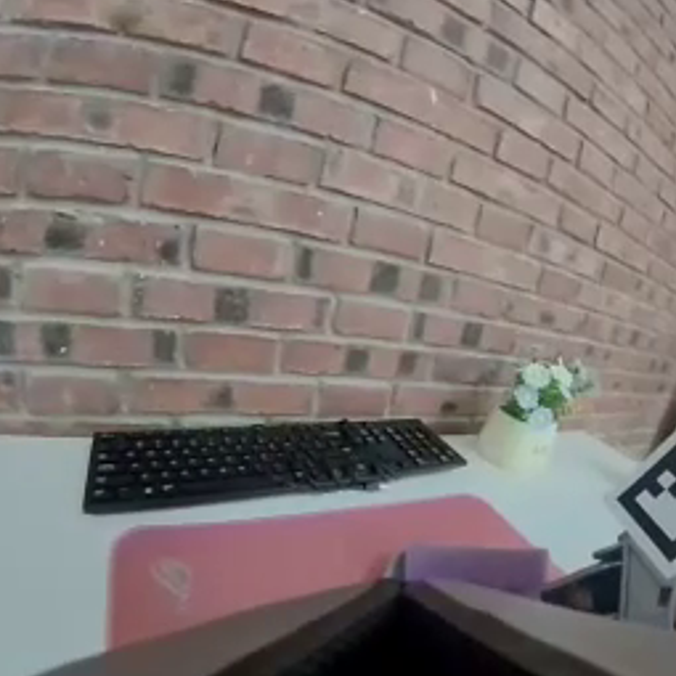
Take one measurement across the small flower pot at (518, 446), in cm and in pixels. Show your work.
Real size ≈ 11.4 cm
Edges: (482, 434), (551, 452)
Size in the image = √((551 − 482)² + (452 − 434)²) = 71 px
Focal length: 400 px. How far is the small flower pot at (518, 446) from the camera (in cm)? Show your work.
Distance = focal length × real size / size in the image = 400 × 11.4 / 71 = 64.2 cm
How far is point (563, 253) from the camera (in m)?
0.681
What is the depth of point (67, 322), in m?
0.355
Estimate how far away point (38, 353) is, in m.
0.349
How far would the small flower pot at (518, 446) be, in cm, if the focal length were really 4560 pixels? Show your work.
Distance = focal length × real size / size in the image = 4560 × 11.4 / 71 = 732.2 cm
